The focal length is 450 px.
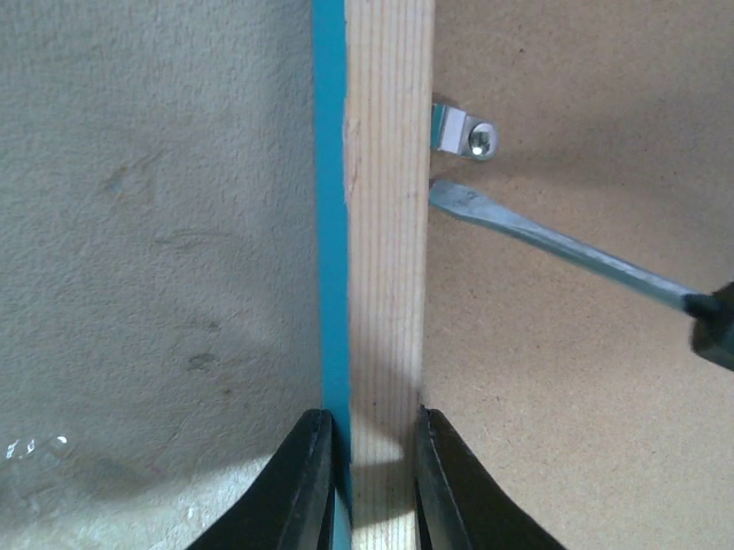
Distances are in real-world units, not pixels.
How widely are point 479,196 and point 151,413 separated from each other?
0.262ft

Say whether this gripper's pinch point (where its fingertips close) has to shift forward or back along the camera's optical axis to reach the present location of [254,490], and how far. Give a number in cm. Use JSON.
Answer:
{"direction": "back", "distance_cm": 3.4}

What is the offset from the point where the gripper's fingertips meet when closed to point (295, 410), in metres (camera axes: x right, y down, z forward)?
(-0.017, -0.005, 0.002)

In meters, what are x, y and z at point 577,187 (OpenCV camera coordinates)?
(0.051, -0.022, 0.109)

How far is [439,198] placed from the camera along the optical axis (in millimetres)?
91

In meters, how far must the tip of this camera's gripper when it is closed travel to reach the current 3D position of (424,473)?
0.019

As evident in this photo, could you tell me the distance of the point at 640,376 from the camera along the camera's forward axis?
0.134 m

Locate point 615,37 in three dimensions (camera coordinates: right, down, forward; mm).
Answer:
(56, -55, 101)

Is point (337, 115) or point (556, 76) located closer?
point (337, 115)

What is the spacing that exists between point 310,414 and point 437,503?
0.101ft

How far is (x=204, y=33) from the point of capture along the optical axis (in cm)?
7.5

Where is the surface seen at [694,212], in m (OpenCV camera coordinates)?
(0.094, -0.018, 0.128)

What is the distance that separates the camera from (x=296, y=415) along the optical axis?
9.8cm

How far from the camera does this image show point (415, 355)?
8.0 cm

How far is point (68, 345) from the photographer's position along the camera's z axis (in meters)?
0.078

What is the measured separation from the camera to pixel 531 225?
10.1cm

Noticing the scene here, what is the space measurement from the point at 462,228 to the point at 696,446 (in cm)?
12.2

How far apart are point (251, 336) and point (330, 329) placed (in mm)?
17

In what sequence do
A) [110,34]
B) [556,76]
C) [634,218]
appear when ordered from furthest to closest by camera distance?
[634,218]
[556,76]
[110,34]

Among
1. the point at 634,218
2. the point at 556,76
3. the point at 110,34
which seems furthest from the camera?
the point at 634,218

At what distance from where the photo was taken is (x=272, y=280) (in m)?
0.089

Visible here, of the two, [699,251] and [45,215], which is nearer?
[45,215]

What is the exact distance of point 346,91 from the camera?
0.218ft

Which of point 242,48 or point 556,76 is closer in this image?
point 242,48

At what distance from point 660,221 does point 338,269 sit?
99 millimetres

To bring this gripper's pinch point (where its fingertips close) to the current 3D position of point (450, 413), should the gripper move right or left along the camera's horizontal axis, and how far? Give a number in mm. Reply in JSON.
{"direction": "right", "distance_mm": 19}

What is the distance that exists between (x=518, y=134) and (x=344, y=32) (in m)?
0.049
